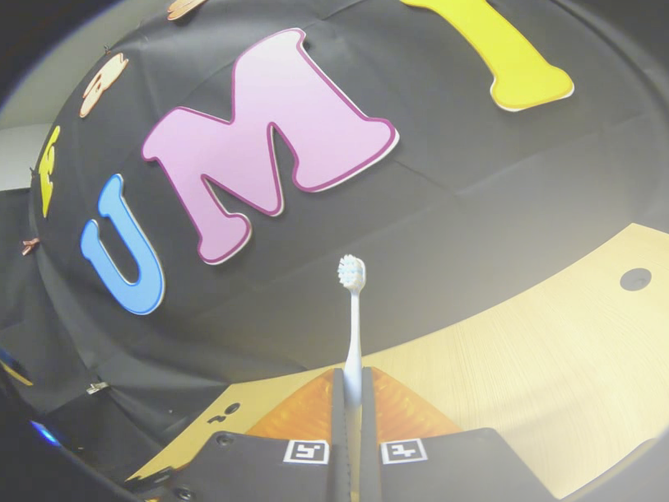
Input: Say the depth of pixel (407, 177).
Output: 30.7 cm from the camera.
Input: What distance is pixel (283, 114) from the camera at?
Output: About 30.2 cm from the camera.
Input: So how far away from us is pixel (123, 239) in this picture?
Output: 42.9 cm or so.
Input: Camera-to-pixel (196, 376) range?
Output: Roughly 60.2 cm from the viewpoint.
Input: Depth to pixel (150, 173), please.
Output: It's about 36.9 cm away.
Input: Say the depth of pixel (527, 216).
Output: Approximately 29.3 cm.
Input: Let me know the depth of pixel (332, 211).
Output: Maybe 34.3 cm.
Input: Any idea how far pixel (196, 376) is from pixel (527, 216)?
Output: It's about 86.6 cm.
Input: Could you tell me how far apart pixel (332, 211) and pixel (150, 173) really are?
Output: They're about 34.3 cm apart.
